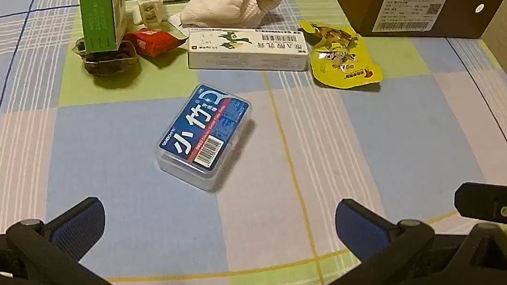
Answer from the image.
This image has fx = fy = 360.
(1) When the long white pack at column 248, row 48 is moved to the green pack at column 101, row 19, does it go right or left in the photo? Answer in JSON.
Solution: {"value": "left"}
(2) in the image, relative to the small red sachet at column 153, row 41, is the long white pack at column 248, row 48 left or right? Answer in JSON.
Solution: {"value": "right"}
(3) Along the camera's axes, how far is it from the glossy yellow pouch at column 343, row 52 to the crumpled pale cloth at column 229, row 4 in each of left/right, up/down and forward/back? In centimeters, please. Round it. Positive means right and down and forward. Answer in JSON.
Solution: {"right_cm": -13, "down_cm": -5, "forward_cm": -1}
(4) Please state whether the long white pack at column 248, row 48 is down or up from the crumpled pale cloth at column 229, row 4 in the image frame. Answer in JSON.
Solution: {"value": "down"}
